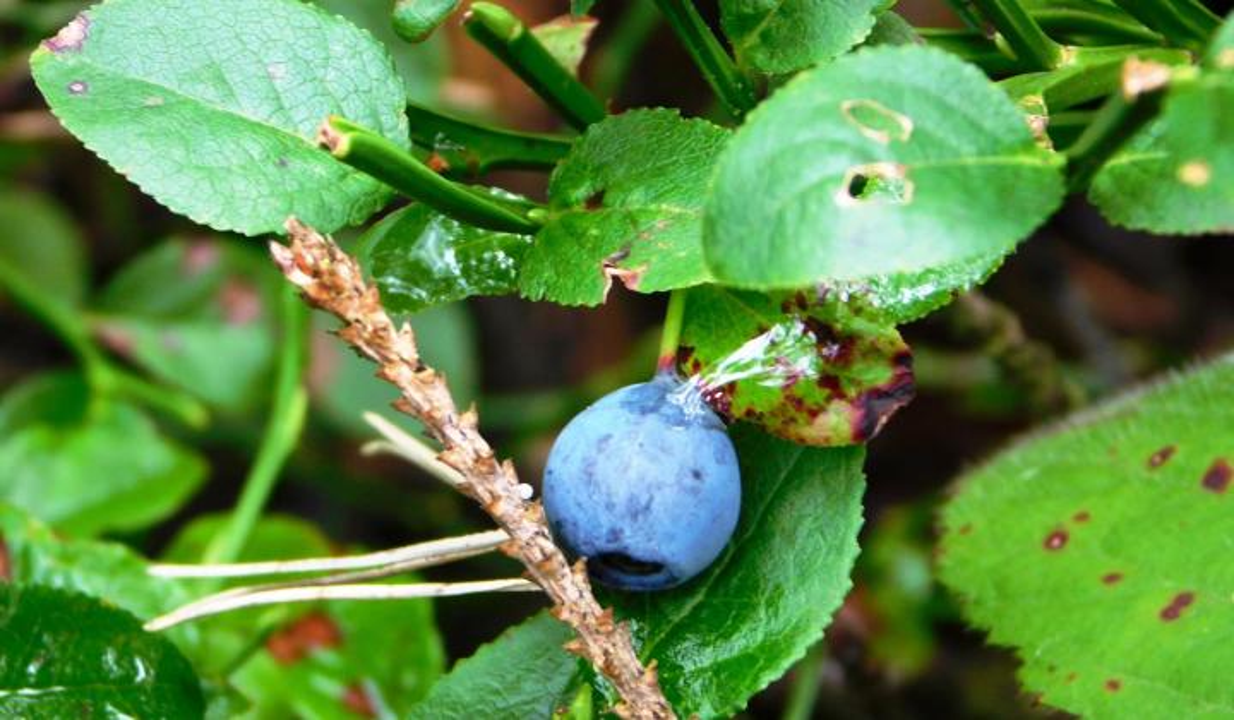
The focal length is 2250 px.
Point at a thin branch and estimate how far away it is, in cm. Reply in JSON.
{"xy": [333, 595], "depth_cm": 8.9}
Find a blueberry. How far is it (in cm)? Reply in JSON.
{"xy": [643, 486], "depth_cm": 7.8}
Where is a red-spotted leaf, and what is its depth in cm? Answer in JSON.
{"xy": [796, 364], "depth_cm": 8.1}
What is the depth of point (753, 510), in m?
0.084
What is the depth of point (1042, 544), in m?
0.106
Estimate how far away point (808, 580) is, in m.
0.082
